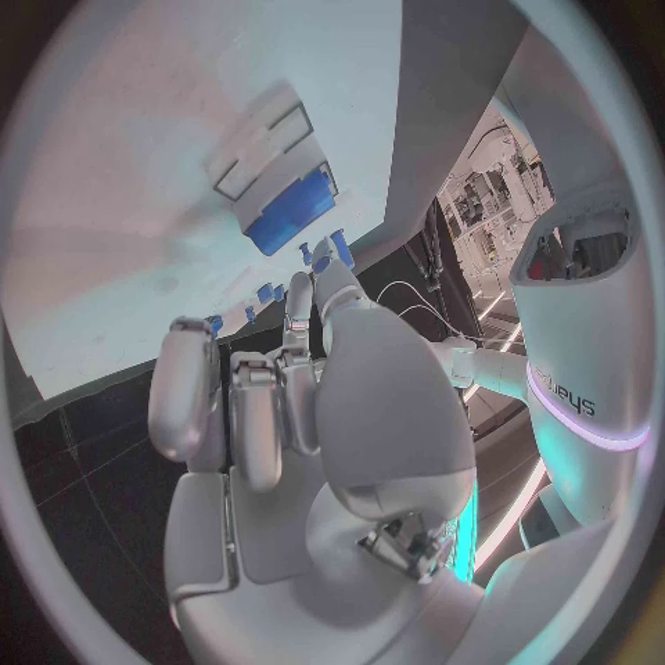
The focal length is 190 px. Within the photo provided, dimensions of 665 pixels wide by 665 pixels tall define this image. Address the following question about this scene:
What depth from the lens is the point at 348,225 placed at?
0.774 ft

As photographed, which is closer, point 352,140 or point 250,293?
point 352,140

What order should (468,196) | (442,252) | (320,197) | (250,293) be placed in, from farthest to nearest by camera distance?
(468,196)
(442,252)
(250,293)
(320,197)

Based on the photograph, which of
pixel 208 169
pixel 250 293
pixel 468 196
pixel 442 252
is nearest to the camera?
pixel 208 169

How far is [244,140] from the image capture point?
0.209 ft

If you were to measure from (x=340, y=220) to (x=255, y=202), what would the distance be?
0.449 ft

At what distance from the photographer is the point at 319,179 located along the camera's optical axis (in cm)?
9.6

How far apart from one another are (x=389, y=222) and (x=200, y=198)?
33.0 cm

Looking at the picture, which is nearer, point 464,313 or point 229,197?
point 229,197

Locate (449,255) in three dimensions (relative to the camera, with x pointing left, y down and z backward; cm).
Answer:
(-99.5, -49.4, -124.8)

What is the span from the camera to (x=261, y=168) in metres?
0.079

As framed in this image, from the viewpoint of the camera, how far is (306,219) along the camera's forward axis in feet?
0.370

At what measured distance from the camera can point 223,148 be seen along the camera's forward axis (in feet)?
0.216

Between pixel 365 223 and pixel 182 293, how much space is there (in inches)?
10.04

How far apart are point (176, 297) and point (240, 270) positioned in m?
0.071

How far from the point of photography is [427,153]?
15.1cm

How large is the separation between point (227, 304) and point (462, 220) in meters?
3.318

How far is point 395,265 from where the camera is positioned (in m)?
0.727

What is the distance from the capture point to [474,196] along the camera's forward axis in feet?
6.655

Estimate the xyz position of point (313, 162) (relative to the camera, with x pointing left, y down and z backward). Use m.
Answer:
(0.007, -0.078, -0.089)

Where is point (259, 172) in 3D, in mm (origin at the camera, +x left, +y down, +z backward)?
(35, -68, -81)

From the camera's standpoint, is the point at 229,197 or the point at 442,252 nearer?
the point at 229,197

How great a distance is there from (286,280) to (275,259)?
0.272ft
